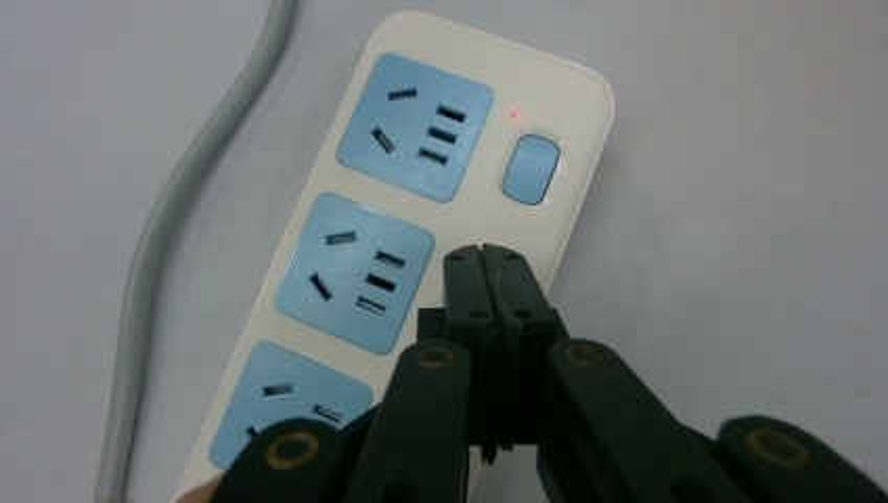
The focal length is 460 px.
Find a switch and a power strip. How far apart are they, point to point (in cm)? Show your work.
Switch: pixel (535, 158), depth ≈ 12.5 cm
Power strip: pixel (455, 166), depth ≈ 12.6 cm
Difference in the image plane ≈ 2.2 cm
Depth difference = 12.6 − 12.5 = 0.1 cm
Straight-line distance = √(difference in the image plane² + depth difference²) = √(2.2² + 0.1²) = 2.2 cm
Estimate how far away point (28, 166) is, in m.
0.166
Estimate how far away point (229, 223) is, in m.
0.159
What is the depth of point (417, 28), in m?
0.131
